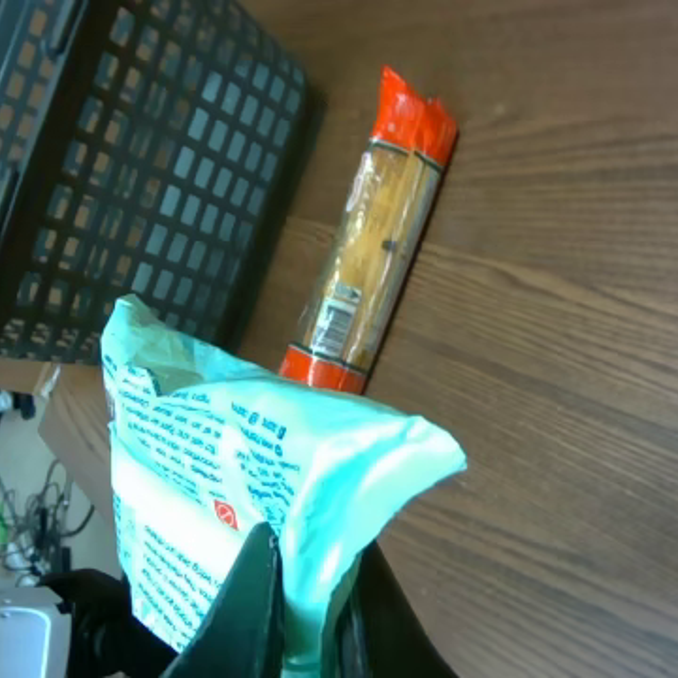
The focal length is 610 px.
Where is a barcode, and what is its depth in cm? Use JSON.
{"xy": [336, 321], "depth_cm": 48.9}
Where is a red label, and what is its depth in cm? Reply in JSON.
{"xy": [226, 515], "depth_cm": 10.6}
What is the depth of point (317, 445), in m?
0.087
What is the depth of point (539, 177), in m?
0.455
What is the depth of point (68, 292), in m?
0.494
